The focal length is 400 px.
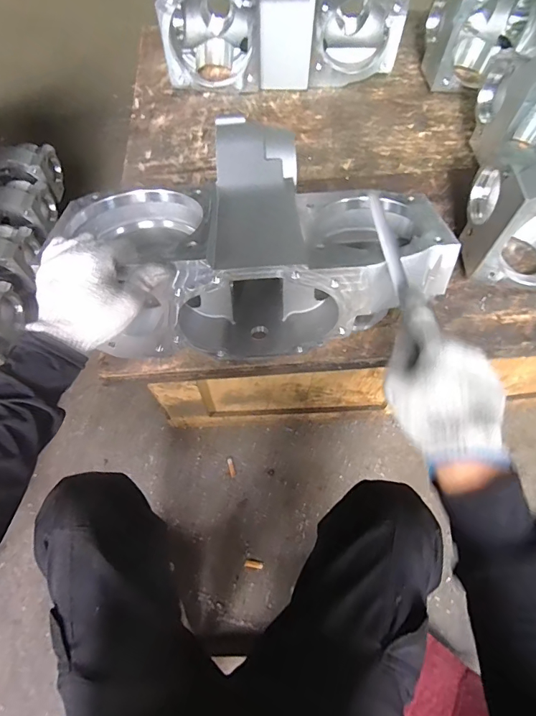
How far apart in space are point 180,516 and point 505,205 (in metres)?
0.871

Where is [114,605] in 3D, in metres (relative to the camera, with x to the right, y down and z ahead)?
(-0.191, 0.305, 0.497)

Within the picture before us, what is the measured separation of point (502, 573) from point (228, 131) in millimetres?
562

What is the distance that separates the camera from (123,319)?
1.255 feet

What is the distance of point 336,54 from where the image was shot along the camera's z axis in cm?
84.5

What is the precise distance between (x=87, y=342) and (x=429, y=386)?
30.6cm

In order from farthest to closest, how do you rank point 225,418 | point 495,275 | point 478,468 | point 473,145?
point 225,418 → point 473,145 → point 495,275 → point 478,468

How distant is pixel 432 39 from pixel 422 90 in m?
0.090

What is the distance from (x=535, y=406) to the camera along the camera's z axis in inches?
41.21

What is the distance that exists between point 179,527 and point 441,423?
2.558 ft

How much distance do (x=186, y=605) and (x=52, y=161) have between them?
119.1 centimetres

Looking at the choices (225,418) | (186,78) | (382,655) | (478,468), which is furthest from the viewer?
(225,418)

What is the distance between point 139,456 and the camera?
1.018 metres

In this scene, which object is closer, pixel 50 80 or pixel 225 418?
pixel 225 418

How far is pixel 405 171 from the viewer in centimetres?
73.5

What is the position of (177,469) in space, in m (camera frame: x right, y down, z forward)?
(-0.227, 0.276, 0.997)

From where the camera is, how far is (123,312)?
0.379 metres

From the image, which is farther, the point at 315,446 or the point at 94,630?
the point at 315,446

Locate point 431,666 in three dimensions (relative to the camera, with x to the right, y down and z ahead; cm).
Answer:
(30.1, 57.2, 77.6)

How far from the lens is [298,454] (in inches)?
39.78

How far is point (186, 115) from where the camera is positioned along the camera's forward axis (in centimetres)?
80.4

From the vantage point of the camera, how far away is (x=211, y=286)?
1.402 ft

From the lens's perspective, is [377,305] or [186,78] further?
[186,78]
